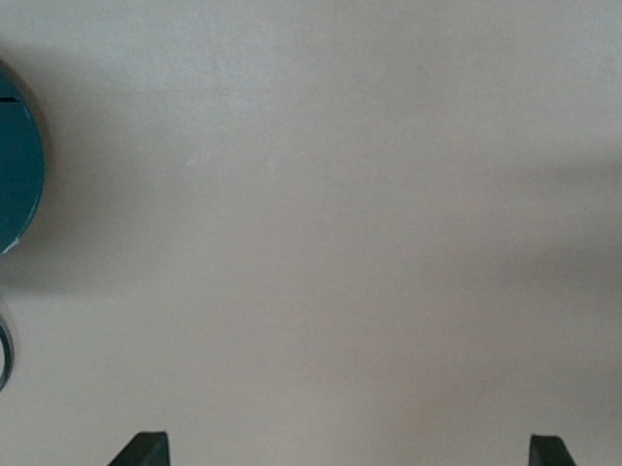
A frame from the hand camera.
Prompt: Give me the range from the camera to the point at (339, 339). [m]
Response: ~0.641 m

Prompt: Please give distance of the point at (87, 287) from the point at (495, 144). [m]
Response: ~0.439 m

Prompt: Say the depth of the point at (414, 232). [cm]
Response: ~60.9 cm

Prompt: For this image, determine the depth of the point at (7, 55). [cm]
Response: ~61.7 cm

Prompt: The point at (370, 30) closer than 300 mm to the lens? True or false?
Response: false

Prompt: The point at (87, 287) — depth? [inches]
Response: ~25.9 in

